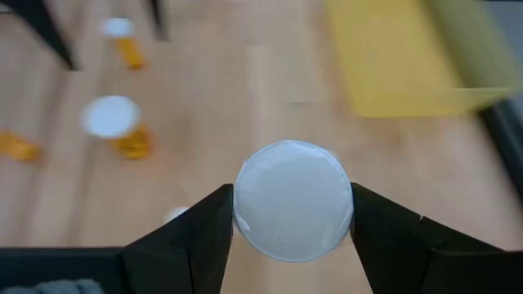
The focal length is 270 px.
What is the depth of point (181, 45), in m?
0.370
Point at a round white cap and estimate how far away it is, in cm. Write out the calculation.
Pixel: (292, 191)
Opposite edges: (293, 140), (293, 261)
Size in pixels = 261 - 140 = 121 px
Real size ~ 4.4 cm
Depth = focal length * real size / size in pixels = 270 * 4.4 / 121 = 9.8 cm
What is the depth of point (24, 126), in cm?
30.4
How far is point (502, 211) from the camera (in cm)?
30.1
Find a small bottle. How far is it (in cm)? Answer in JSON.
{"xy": [118, 27], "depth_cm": 29.7}
